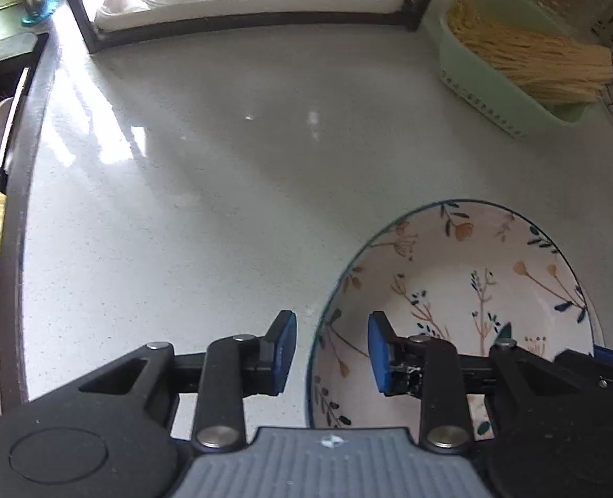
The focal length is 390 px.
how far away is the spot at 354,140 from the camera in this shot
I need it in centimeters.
26.7 centimeters

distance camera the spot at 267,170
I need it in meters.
0.252 meters

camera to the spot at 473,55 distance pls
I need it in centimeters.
22.6 centimeters

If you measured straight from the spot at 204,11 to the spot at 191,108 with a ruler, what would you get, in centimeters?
9.0 centimeters

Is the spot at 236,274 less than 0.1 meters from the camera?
no

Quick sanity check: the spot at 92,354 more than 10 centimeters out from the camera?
yes

